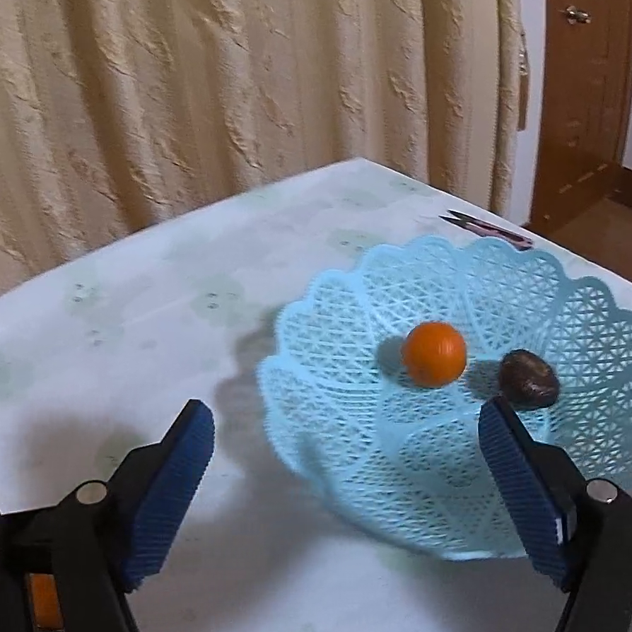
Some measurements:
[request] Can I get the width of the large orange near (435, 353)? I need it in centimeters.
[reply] 3.7 cm.
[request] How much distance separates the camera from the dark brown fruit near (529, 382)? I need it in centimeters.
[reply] 22.5 cm.
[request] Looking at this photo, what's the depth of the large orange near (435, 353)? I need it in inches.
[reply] 9.3 in.
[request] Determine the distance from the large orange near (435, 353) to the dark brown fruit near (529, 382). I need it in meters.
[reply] 0.057 m.
